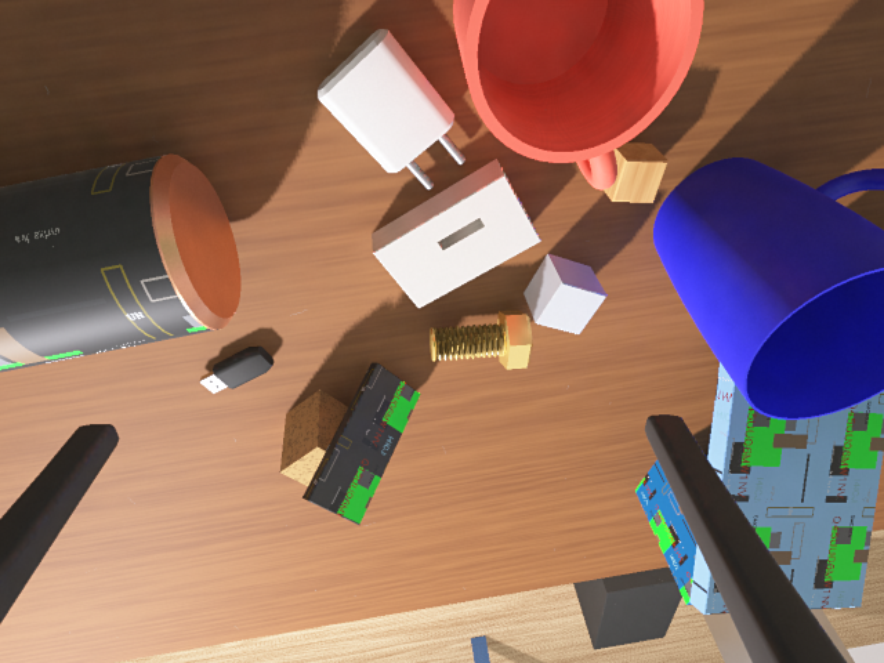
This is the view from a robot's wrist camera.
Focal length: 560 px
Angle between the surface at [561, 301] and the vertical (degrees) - 89°
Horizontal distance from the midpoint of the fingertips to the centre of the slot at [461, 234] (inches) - 2.8 inches
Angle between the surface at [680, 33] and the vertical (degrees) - 5°
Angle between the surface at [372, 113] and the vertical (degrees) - 90°
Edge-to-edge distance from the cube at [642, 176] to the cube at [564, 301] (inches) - 1.8 inches
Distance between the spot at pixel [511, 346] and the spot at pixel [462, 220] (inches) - 3.1 inches
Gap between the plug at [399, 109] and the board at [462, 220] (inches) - 0.3 inches
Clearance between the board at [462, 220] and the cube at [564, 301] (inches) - 0.9 inches
